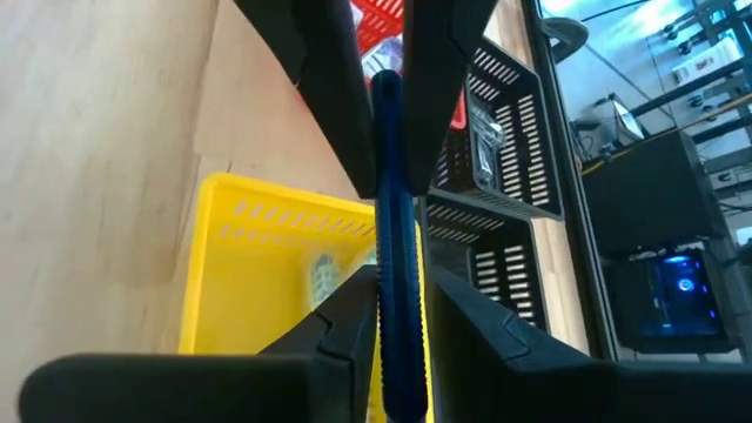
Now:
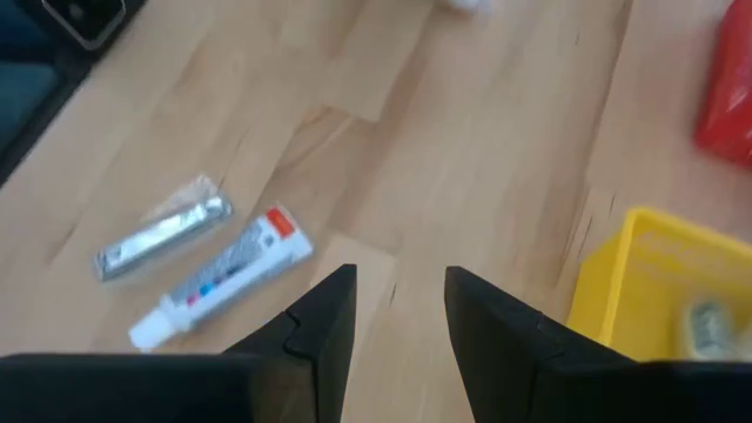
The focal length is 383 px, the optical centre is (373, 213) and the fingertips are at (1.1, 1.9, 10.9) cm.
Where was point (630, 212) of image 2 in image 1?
[204, 181]
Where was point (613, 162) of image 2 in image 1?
[224, 123]
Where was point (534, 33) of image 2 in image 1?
out of view
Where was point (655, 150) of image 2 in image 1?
[264, 107]
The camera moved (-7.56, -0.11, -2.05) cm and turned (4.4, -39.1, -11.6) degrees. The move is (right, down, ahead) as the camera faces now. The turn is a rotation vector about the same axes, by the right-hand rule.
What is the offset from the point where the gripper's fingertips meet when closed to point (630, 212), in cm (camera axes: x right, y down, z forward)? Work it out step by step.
Same point in image 1: (204, 181)
Lens distortion: small
Corrected for the turn = (204, 181) rotated by (-4.4, 39.1, 11.6) degrees = (483, 207)
Shift in x = 483 - 630 = -147 px
Pixels from centre = 483 - 373 = 110 px
Depth = (focal length * move right - pixels from centre * move ahead) / shift = (383 * (-7.56) - 110 * (-2.05)) / (-147) = (-2895.48 - (-225.5)) / (-147) = -2669.98 / (-147) = 18.2 cm
Right of the camera = (x - centre x) * depth / focal length = (630 - 373) * 18.2 / 383 = 12.2 cm
Down from the camera = (y - centre y) * depth / focal length = (212 - 213) * 18.2 / 383 = 0.0 cm
From the fingertips = (right, down, depth) - fingertips = (12.2, 0.0, 18.2) - (1.1, 1.9, 10.9) = (11.1, -1.9, 7.3) cm
Between the fingers? no
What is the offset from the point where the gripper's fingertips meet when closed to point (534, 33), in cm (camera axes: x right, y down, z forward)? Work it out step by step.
Same point in image 1: out of view, so can't triangulate
Depth ~ 27.8 cm
Right of the camera ~ 11.8 cm
Down from the camera ~ -13.2 cm
From the fingertips = (right, down, depth) - fingertips = (11.8, -13.2, 27.8) - (1.1, 1.9, 10.9) = (10.7, -15.1, 16.9) cm
Between the fingers? no
